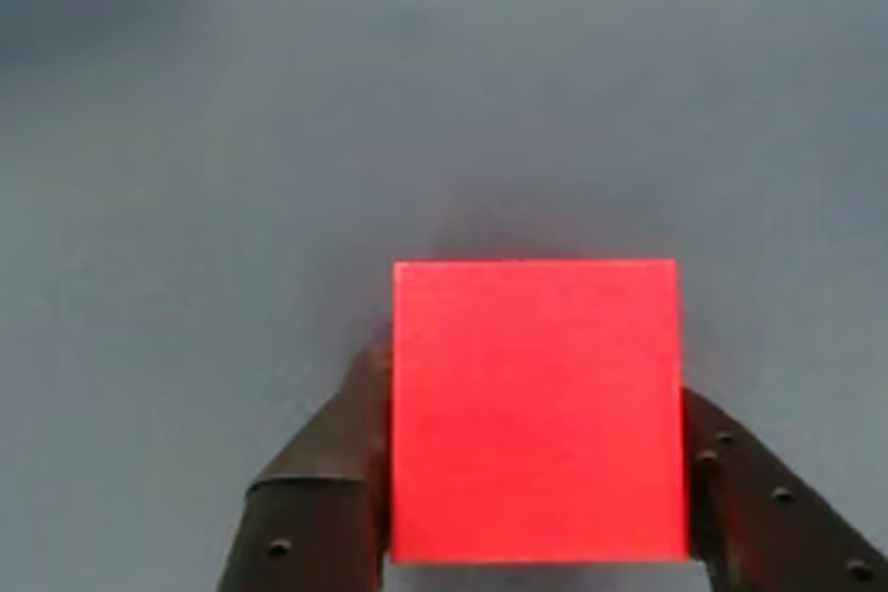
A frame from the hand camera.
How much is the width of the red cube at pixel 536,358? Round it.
3 centimetres or so.
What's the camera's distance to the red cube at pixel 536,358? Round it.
13 centimetres.
